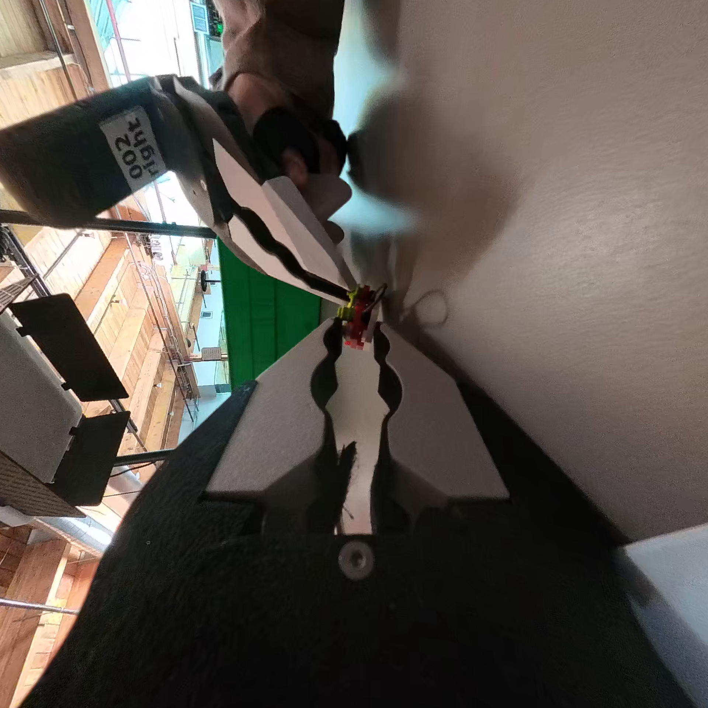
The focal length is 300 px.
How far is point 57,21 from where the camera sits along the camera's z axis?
12.183 ft

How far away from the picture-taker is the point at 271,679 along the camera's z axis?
0.126ft

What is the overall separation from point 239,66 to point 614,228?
0.706 feet

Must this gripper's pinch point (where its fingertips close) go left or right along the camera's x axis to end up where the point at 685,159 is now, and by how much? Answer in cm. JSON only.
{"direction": "right", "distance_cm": 5.3}

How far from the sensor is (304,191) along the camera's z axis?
0.542ft

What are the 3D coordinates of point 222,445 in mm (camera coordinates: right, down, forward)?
(-33, 23, 74)

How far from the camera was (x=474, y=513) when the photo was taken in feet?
0.20

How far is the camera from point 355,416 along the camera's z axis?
22.4 centimetres

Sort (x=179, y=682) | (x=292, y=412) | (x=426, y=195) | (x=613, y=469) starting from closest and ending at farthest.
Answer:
(x=179, y=682) < (x=613, y=469) < (x=292, y=412) < (x=426, y=195)

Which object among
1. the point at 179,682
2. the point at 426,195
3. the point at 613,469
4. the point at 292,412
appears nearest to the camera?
the point at 179,682

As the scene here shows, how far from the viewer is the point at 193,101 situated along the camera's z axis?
0.15 m

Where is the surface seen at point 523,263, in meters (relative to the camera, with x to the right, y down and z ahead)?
(0.044, -0.024, 0.078)

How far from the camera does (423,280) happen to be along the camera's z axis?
126 mm

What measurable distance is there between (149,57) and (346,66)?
6830mm

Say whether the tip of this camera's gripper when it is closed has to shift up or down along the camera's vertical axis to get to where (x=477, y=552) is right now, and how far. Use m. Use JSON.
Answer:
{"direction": "down", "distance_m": 0.049}

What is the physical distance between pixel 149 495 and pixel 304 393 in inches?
1.69

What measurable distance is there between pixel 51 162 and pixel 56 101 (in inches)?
247.20

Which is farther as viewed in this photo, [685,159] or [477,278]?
[477,278]

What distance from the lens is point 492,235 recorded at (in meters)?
0.09

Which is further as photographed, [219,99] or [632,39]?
[219,99]

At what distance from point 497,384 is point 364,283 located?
0.422 ft

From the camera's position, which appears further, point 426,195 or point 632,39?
point 426,195

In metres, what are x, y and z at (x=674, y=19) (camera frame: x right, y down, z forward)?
(0.052, -0.054, 0.048)

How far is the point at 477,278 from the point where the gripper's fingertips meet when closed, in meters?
0.07

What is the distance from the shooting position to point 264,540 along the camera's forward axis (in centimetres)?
5.2

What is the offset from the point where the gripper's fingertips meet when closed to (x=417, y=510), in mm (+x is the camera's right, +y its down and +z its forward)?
(15, 52, -82)

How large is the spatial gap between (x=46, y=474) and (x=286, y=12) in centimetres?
64.3
